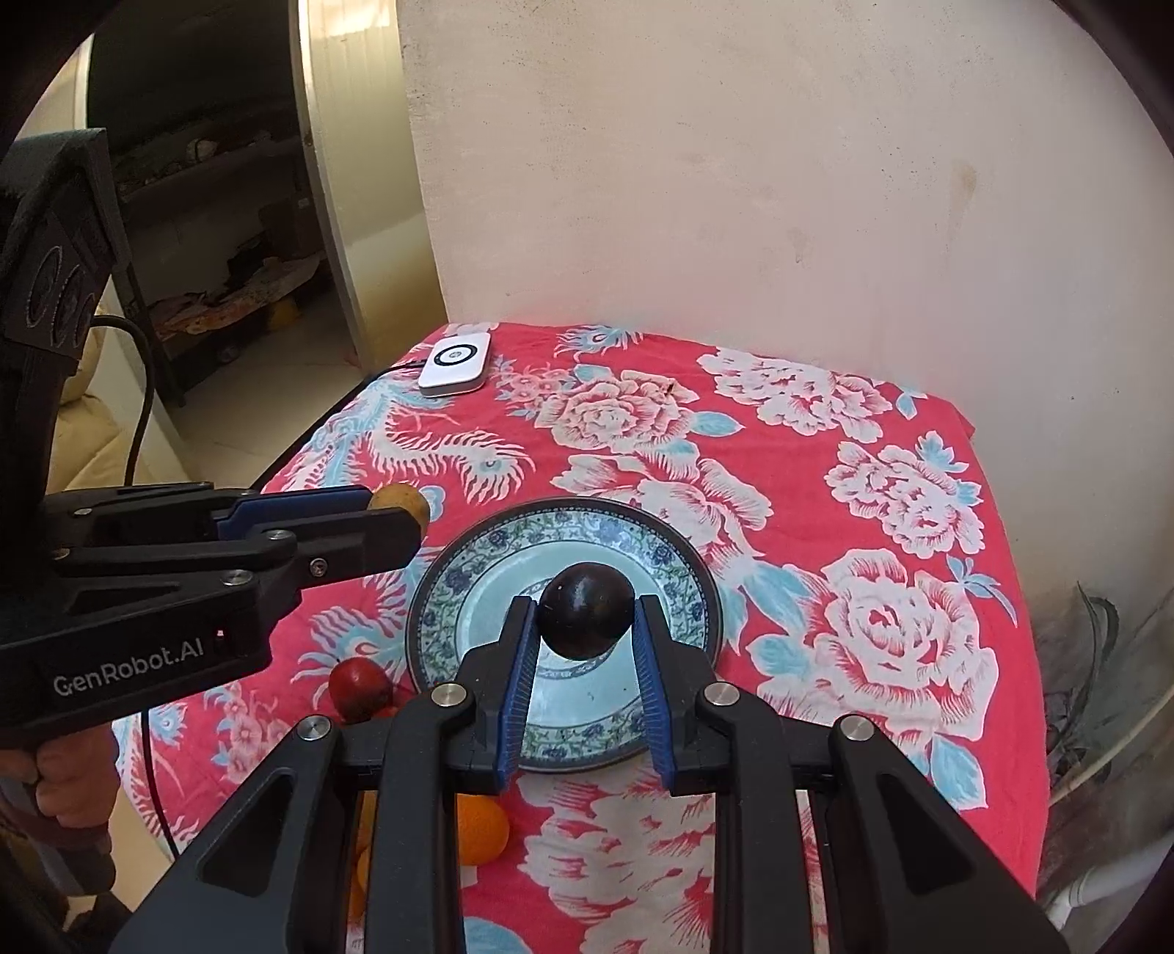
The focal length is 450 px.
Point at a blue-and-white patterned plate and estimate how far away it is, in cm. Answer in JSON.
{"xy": [585, 707], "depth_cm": 18.0}
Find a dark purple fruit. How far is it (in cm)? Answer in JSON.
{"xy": [588, 604], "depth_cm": 11.3}
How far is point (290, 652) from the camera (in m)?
0.20
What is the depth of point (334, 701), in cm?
16.4
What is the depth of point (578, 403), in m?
0.35
